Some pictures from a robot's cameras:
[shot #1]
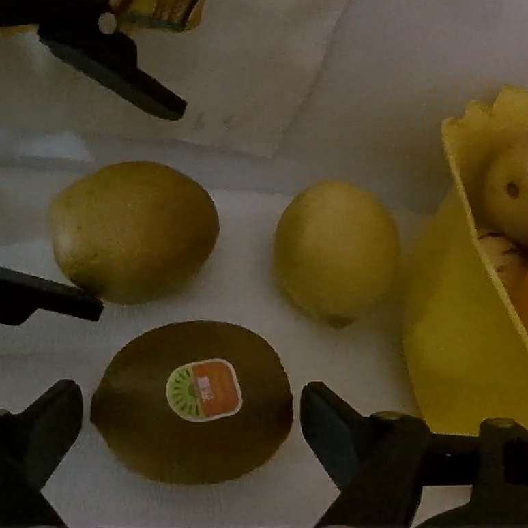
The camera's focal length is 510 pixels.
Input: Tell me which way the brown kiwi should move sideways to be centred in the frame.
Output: Right.
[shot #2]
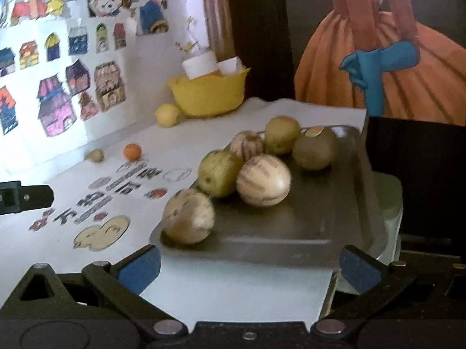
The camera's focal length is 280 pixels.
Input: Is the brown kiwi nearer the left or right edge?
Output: Right.
